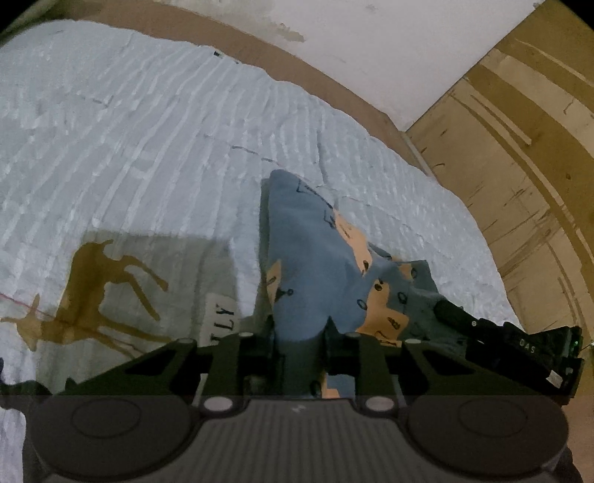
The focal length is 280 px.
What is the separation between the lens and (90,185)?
0.472ft

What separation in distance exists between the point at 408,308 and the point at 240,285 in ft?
0.447

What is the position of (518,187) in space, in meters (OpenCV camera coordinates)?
(0.802, -0.248, 0.749)

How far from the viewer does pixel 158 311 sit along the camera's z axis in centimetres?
12.9

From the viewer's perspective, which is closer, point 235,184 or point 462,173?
point 235,184

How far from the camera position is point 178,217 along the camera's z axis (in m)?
0.175

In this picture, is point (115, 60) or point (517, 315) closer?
point (115, 60)

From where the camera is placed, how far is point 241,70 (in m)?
0.397

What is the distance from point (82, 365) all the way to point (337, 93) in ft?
3.744

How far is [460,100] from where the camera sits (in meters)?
1.054

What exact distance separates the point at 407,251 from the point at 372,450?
331 millimetres

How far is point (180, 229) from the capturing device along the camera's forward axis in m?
0.170

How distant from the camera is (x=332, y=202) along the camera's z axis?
30.7cm

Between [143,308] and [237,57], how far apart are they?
2.573 feet

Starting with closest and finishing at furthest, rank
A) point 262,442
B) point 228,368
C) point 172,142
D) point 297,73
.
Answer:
1. point 262,442
2. point 228,368
3. point 172,142
4. point 297,73

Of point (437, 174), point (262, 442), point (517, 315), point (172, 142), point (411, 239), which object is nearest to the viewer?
point (262, 442)

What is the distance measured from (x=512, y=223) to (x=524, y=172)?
0.212 meters

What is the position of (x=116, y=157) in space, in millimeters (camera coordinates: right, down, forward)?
(-142, -76, 170)

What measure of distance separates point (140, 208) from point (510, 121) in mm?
1293

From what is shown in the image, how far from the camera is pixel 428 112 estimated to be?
1.239 meters

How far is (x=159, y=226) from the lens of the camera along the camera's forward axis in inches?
6.34

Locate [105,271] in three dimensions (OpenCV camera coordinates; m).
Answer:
(-0.104, 0.009, 0.122)

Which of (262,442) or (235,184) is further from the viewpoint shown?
(235,184)
